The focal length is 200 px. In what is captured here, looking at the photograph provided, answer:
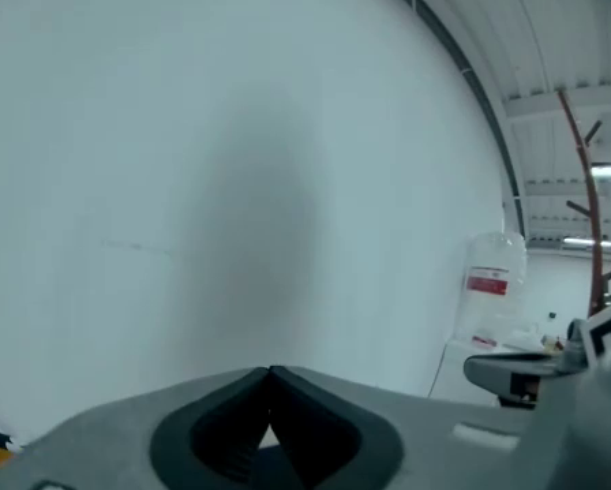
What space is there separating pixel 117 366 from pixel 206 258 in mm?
204

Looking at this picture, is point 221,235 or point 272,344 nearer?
point 221,235

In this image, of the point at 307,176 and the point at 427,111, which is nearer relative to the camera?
the point at 307,176

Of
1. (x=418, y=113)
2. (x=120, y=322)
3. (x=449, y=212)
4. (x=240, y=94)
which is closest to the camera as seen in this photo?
(x=120, y=322)

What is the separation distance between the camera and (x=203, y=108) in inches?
10.13

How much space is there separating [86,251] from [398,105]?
0.785 meters

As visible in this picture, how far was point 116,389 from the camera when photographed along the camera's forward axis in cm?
17.2

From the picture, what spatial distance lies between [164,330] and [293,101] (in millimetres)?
435

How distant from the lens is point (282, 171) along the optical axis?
12.96 inches

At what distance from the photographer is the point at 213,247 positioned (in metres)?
0.266

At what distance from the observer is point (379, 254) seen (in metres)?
0.464

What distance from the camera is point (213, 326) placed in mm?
261

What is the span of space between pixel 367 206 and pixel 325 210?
118 mm

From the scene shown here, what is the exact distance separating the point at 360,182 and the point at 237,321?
36.0 centimetres

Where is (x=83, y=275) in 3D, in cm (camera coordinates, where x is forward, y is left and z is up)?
(16.6, 27.4, -3.0)

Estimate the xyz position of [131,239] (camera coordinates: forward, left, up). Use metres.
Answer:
(0.205, 0.217, 0.012)

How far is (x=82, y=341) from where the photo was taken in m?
0.155

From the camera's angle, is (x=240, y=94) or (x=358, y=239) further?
(x=358, y=239)

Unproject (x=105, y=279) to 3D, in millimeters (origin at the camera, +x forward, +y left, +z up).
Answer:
(183, 249, -37)

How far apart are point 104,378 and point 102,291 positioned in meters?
0.131

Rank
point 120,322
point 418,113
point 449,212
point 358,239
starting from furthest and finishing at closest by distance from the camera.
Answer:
point 449,212
point 418,113
point 358,239
point 120,322

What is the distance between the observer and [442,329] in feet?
2.352

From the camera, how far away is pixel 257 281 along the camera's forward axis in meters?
0.301
